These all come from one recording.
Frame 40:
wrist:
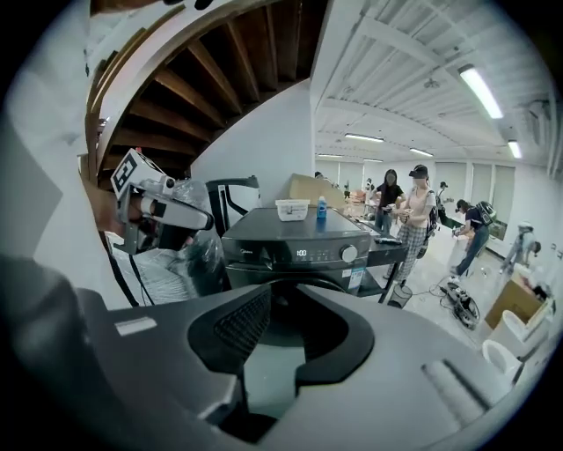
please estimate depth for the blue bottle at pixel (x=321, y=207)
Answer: 0.685m
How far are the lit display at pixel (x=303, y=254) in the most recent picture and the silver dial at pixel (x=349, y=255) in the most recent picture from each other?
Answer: 0.177m
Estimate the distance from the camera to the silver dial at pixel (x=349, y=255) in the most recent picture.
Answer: 0.457m
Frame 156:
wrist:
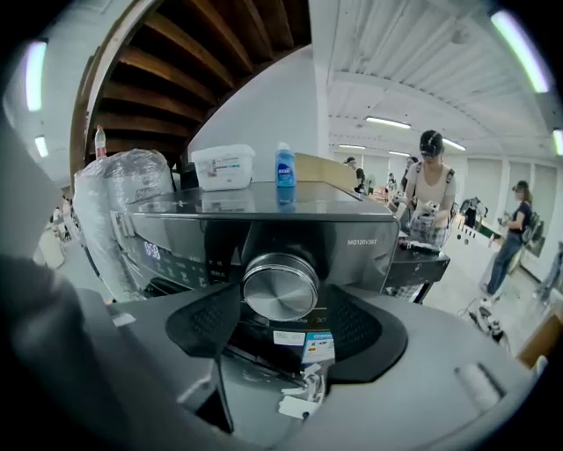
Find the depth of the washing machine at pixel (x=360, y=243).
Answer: 0.096m
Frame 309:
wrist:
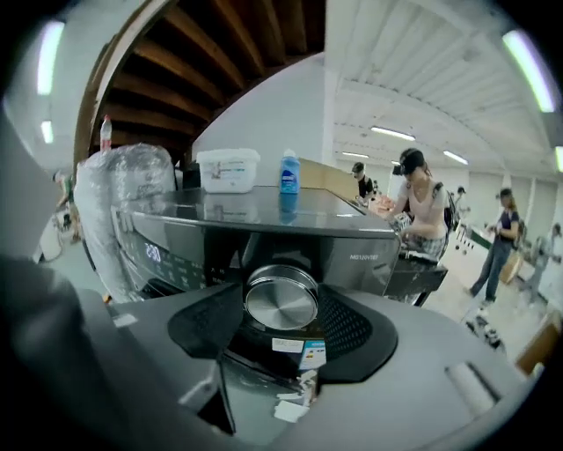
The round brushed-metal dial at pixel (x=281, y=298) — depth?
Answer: 0.099m
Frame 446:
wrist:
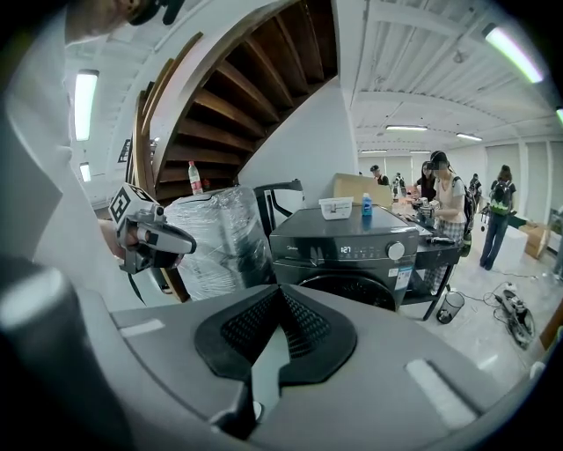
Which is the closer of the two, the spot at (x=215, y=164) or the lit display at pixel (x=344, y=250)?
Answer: the lit display at pixel (x=344, y=250)
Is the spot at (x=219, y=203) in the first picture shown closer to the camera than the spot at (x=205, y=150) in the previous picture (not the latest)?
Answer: yep
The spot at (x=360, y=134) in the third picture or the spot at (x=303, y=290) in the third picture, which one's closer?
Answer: the spot at (x=303, y=290) in the third picture
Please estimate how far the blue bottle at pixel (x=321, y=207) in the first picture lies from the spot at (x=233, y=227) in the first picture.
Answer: 0.455m
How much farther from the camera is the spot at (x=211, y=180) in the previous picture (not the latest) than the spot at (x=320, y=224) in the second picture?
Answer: 0.218m
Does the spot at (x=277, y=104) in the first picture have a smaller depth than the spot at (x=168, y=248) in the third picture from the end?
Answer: nope
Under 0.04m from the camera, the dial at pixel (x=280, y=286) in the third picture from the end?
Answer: nope
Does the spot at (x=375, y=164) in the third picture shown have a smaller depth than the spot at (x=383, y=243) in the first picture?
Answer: nope
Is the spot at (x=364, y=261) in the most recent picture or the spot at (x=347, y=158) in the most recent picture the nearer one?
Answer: the spot at (x=364, y=261) in the most recent picture
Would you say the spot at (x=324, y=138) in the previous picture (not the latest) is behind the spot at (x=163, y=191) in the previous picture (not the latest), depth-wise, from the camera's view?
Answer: yep
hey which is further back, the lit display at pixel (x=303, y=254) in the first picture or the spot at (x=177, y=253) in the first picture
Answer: the spot at (x=177, y=253) in the first picture
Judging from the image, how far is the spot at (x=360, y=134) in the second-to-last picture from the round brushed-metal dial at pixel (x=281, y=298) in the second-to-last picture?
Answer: 5.021m
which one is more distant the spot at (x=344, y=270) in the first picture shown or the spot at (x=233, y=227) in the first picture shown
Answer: the spot at (x=233, y=227) in the first picture shown
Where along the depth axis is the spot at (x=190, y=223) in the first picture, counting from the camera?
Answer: 0.173m
